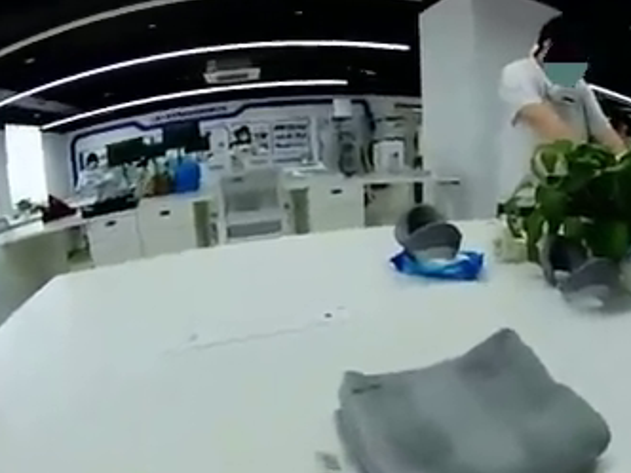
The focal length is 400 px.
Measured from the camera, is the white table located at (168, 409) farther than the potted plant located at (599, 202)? no
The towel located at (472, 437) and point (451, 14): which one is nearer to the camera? That's the towel located at (472, 437).
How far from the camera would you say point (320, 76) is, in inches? Its depth is about 241.2 in.
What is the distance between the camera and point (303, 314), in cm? Roughly 59.6 cm.
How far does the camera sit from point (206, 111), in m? I'd say 6.151 m.
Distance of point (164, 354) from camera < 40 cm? no
